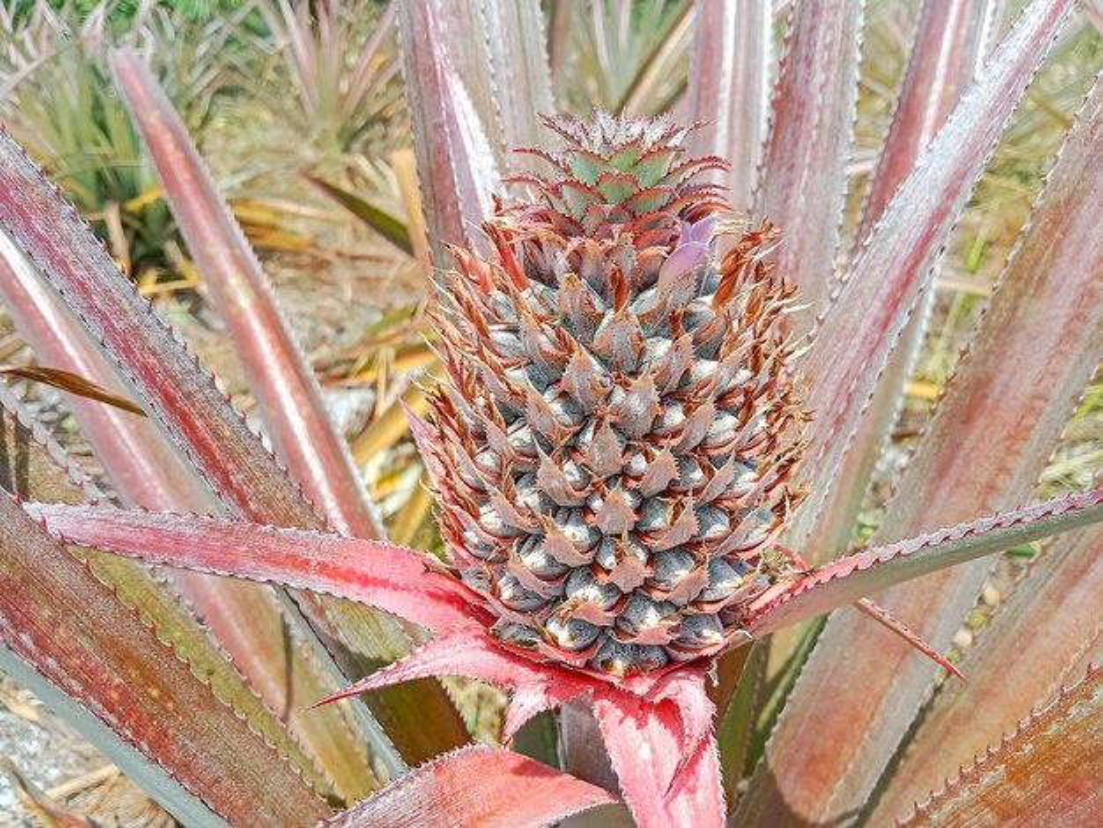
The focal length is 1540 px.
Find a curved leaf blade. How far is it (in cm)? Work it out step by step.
Position in the image: (245, 309)
Edge pixels: (122, 51), (358, 534)
Apparent span = √((358 − 122)² + (534 − 51)²) = 538 px
Actual span ≈ 20.9 cm
Distance from the camera = focal length × actual span / apparent span = 1540 × 20.9 / 538 = 59.8 cm
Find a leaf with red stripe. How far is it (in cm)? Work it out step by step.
Position in the image: (275, 557)
Edge pixels: (25, 508), (483, 610)
Apparent span = √((483 − 25)² + (610 − 508)²) = 469 px
Actual span ≈ 13.4 cm
Distance from the camera = focal length × actual span / apparent span = 1540 × 13.4 / 469 = 44.0 cm
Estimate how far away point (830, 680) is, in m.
0.57
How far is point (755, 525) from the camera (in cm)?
46.4
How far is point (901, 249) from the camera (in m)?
0.50
